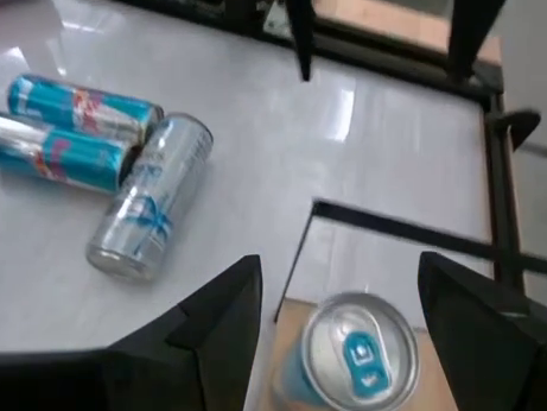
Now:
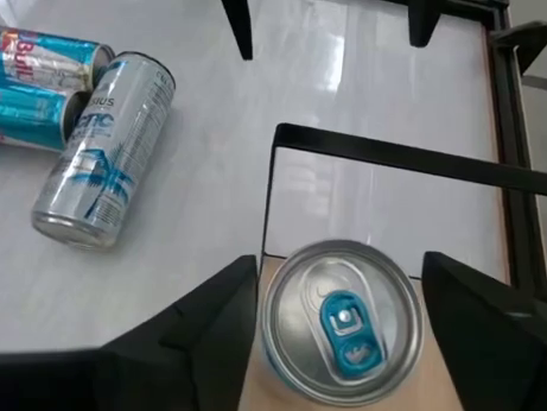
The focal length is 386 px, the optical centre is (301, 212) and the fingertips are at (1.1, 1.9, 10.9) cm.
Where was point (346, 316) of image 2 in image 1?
[362, 350]
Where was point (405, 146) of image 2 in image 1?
[414, 225]
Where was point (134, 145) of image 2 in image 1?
[176, 193]
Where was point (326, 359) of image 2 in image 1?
[346, 382]
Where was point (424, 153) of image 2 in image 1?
[428, 231]
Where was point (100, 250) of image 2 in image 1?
[139, 282]
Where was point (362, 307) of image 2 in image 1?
[374, 344]
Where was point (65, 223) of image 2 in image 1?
[115, 257]
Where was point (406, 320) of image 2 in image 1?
[406, 356]
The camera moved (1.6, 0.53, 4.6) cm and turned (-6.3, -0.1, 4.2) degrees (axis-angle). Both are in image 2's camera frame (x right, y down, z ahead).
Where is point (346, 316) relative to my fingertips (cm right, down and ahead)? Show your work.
In image 1: (362, 350)
Lens distortion: small
Without the rotation = (362, 350) rotated by (6.3, 0.1, -4.2) degrees = (369, 299)
Parallax in x = 369 − 346 = 23 px
Pixels from centre = 369 − 301 = 68 px
Depth = (focal length × move right − pixels from centre × move ahead) ÷ parallax = (386 × 1.6 − 68 × 4.6) ÷ 23 = (617.6 − 312.8) ÷ 23 = 304.8 ÷ 23 = 13.3 cm
Right of the camera = (x − centre x) × depth ÷ focal length = (346 − 301) × 13.3 ÷ 386 = 1.6 cm
Down from the camera = (y − centre y) × depth ÷ focal length = (316 − 212) × 13.3 ÷ 386 = 3.6 cm
From the fingertips = (right, down, depth) − fingertips = (1.6, 3.6, 13.3) − (1.1, 1.9, 10.9) = (0.5, 1.7, 2.4) cm
Would the fingertips close on that exact spot? no
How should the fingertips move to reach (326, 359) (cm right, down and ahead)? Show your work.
In image 1: (346, 382)
Lens distortion: small
Without the rotation = (346, 382) rotated by (6.3, 0.1, -4.2) degrees = (355, 330)
Parallax in x = 355 − 326 = 29 px
Pixels from centre = 355 − 301 = 54 px
Depth = (focal length × move right − pixels from centre × move ahead) ÷ parallax = (386 × 1.6 − 54 × 4.6) ÷ 29 = (617.6 − 248.4) ÷ 29 = 369.2 ÷ 29 = 12.7 cm
Right of the camera = (x − centre x) × depth ÷ focal length = (326 − 301) × 12.7 ÷ 386 = 0.8 cm
Down from the camera = (y − centre y) × depth ÷ focal length = (359 − 212) × 12.7 ÷ 386 = 4.8 cm
From the fingertips = (right, down, depth) − fingertips = (0.8, 4.8, 12.7) − (1.1, 1.9, 10.9) = (-0.3, 2.9, 1.8) cm
Would the fingertips close on that exact spot? no
